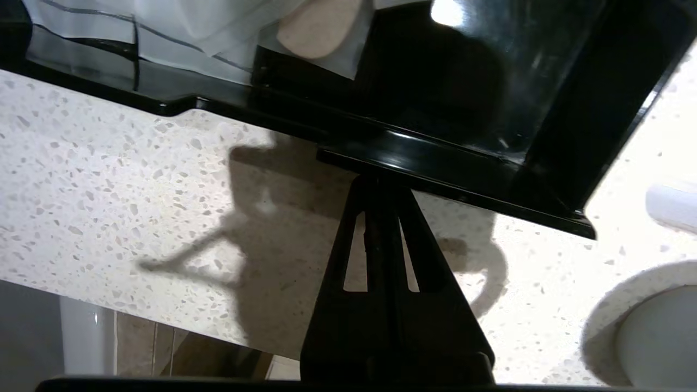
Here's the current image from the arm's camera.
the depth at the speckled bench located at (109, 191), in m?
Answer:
0.165 m
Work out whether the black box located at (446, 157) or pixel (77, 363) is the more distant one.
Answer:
Pixel (77, 363)
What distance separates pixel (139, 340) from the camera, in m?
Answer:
0.559 m
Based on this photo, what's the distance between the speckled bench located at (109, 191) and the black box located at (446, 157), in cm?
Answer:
15.3 cm
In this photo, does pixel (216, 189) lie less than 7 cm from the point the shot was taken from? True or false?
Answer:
False
